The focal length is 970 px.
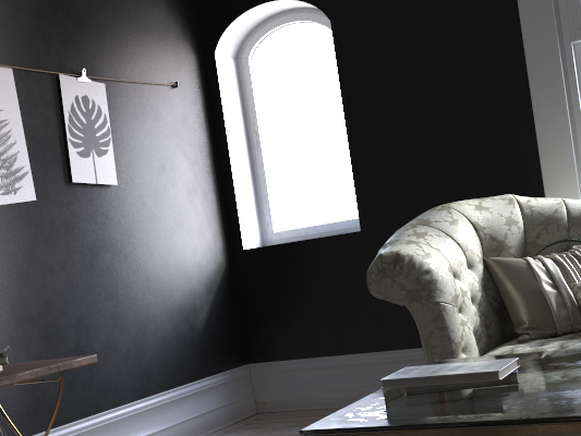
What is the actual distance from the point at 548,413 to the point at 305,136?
183 inches

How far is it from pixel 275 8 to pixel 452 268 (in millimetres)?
2733

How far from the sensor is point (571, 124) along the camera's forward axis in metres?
5.42

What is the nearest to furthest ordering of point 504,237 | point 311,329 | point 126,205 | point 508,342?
point 508,342 → point 504,237 → point 126,205 → point 311,329

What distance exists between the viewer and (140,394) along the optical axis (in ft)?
17.1

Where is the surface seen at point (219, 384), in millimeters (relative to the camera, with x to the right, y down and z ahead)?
(-441, 1038, 5968)

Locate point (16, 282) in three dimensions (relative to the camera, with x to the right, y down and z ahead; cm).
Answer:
(-129, 30, 446)

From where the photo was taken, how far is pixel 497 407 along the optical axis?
7.11ft

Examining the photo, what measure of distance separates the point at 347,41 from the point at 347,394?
217cm

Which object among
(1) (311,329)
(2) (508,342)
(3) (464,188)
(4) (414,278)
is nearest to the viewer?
(4) (414,278)

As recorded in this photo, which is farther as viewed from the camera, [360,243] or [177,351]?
[360,243]

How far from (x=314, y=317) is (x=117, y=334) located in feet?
4.98

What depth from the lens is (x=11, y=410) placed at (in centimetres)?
428

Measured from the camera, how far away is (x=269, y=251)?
630 centimetres

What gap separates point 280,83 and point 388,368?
2.06 meters

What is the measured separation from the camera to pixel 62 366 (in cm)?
342

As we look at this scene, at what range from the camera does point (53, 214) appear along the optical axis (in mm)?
4796

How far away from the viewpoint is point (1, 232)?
442cm

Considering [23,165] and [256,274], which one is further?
[256,274]

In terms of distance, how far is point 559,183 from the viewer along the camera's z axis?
17.7ft

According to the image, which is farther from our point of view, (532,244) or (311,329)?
(311,329)

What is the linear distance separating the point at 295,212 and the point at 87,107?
1888mm

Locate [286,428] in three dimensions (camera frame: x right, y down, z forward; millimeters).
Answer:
(-24, 1227, 5569)
